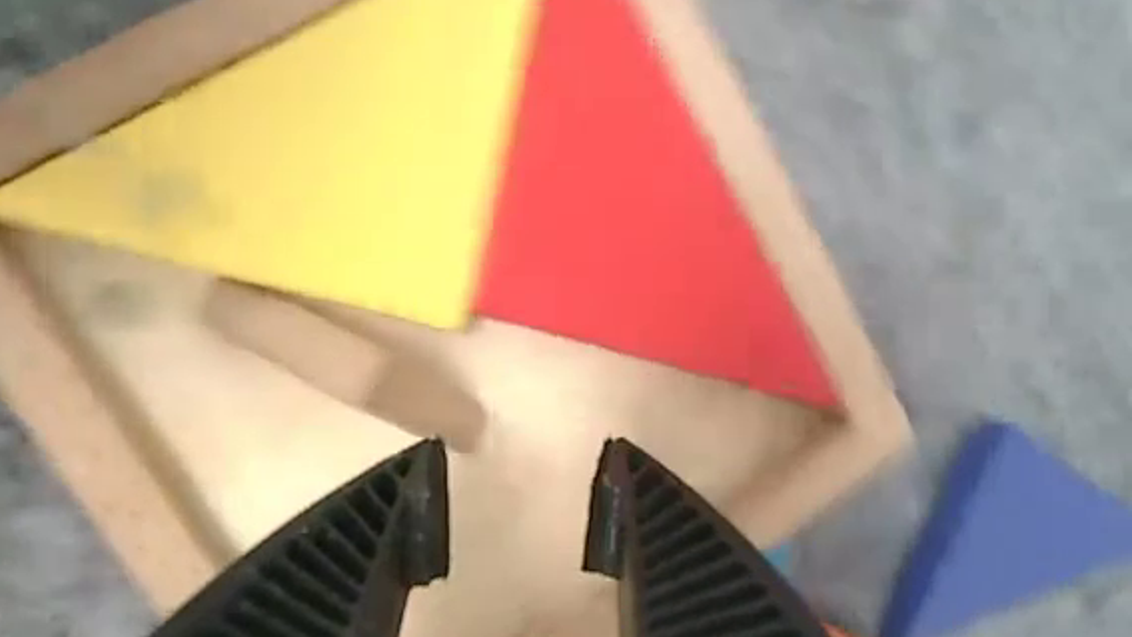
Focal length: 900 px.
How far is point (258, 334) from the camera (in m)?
0.139
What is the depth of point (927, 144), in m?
0.176
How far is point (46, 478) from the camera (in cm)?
13.4
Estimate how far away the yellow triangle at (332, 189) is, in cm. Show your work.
True size ≈ 4.3 cm
Edge pixels: (260, 53), (398, 314)
Size in the image = √((398 − 260)² + (314 − 53)²) = 295 px
Distance = focal length × true size ÷ size in the image = 900 × 4.3 ÷ 295 = 13.1 cm
